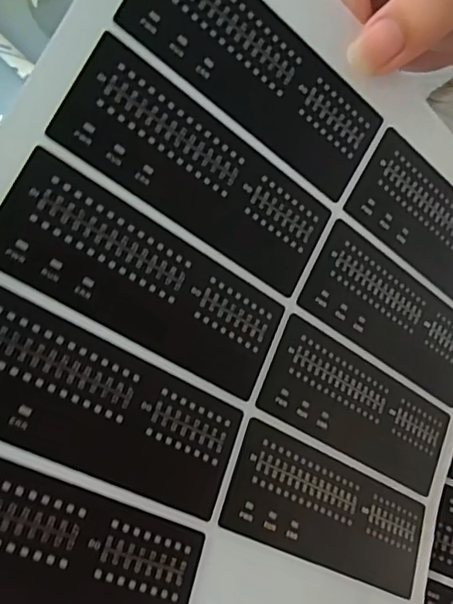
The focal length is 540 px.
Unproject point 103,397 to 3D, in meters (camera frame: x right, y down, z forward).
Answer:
(-0.034, 0.027, 0.149)

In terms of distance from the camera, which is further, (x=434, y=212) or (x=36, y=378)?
(x=434, y=212)

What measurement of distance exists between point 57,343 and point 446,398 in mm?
163

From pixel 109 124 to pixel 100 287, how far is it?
0.05 metres

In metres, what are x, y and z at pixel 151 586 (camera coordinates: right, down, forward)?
(-0.021, 0.078, 0.145)

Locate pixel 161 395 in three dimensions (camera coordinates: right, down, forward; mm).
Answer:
(-19, 28, 159)

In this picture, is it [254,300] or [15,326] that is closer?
[15,326]

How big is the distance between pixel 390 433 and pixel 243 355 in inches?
2.96

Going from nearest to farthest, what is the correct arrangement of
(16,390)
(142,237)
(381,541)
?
(16,390)
(142,237)
(381,541)

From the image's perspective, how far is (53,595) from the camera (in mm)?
129

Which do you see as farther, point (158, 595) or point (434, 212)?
point (434, 212)

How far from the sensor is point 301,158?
0.18 meters

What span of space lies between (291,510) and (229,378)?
0.05 m

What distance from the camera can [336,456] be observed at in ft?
0.63

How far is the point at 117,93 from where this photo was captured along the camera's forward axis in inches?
6.10

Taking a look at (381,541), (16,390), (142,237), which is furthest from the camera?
(381,541)

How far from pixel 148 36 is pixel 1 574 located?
0.488 ft

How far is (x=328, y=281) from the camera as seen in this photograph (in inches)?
7.70

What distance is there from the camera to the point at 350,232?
0.647 ft

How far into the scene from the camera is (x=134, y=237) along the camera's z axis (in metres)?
0.16

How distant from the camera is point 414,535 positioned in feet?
0.69

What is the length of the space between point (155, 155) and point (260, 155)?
3.6cm

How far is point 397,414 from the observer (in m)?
0.21
